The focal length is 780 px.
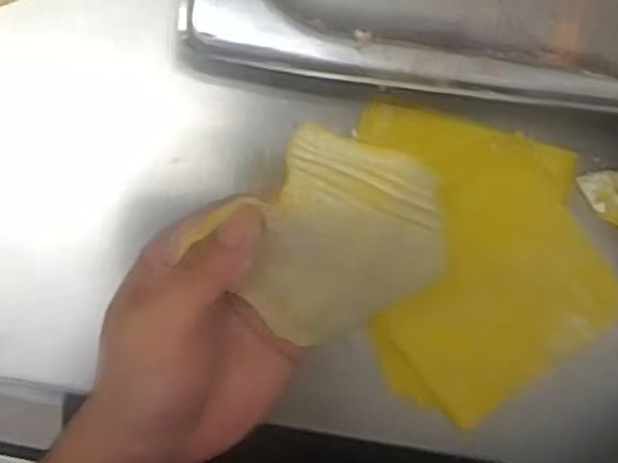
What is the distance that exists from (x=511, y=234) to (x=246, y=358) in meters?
0.14

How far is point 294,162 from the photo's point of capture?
0.25 meters

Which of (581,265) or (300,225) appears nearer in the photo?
(300,225)

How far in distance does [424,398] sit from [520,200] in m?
0.10

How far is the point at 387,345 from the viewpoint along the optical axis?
0.36 meters

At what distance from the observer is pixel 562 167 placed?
36.9 cm

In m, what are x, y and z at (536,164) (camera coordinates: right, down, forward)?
(0.105, -0.031, 0.366)

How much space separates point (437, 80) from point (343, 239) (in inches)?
3.13

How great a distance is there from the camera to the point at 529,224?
363 mm

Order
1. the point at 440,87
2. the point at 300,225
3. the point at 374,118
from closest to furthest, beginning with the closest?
the point at 300,225
the point at 440,87
the point at 374,118

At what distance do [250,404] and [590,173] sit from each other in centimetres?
19.5

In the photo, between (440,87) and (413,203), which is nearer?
(413,203)

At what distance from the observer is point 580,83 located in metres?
0.31

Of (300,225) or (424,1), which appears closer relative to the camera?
(300,225)

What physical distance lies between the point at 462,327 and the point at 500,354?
0.077 feet

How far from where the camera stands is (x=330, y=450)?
0.51 metres

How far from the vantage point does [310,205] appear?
0.807ft

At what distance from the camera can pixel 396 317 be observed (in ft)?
1.17

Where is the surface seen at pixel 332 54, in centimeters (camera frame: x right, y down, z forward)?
(0.9, -6.5, 28.9)

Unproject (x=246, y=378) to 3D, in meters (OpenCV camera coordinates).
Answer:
(-0.026, 0.060, 0.321)

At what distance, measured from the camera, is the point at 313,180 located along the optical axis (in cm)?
24.7

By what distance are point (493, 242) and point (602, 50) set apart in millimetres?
101

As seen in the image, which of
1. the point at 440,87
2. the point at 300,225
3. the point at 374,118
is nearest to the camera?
the point at 300,225
